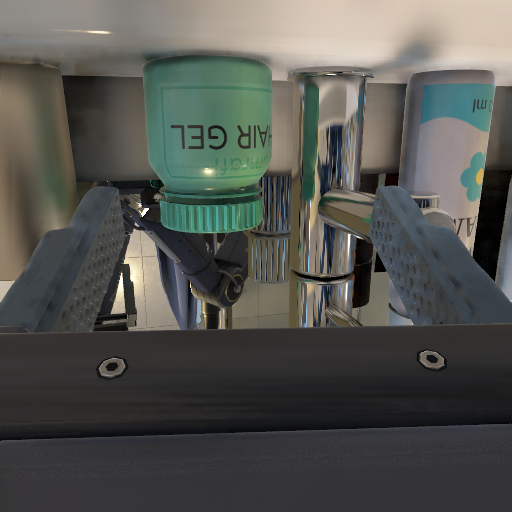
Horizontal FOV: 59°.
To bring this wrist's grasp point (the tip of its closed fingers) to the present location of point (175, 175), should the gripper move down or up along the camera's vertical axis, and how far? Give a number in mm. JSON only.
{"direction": "up", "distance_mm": 25}

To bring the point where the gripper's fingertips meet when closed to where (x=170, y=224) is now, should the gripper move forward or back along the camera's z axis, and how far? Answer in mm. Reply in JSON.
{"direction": "forward", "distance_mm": 83}

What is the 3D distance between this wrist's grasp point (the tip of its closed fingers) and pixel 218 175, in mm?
70

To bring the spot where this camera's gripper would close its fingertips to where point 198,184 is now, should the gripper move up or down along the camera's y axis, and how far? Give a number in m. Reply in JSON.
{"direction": "up", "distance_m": 0.020}

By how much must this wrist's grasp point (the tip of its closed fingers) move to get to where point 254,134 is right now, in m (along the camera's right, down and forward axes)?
(0.002, -0.045, 0.065)

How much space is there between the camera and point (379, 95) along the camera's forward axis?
1.200 ft

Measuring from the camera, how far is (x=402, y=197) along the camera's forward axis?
0.151 m

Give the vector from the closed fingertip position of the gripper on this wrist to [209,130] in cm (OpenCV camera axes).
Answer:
(-2.0, -4.4, 5.5)

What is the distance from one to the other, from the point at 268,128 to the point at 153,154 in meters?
0.061

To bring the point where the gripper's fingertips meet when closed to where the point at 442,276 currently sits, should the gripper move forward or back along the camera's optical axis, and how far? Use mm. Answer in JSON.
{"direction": "back", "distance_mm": 48}

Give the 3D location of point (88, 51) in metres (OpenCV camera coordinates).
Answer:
(-0.076, -0.093, 0.207)

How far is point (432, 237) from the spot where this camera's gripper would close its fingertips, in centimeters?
6.3

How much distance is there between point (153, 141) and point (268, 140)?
59 mm

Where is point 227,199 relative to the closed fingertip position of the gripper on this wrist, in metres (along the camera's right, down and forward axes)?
(-0.012, -0.014, 0.075)

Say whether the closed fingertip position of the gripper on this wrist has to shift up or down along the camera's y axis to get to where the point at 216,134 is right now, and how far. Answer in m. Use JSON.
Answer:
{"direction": "up", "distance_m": 0.042}

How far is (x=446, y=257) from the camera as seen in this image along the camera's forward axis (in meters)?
0.121

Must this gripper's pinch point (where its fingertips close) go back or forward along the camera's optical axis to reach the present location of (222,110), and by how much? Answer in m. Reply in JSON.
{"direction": "forward", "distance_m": 0.053}

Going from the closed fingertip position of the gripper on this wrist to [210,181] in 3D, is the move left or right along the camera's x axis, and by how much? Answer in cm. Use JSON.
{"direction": "left", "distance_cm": 2.0}

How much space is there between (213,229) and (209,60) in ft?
0.266

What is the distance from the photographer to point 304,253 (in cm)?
29.7
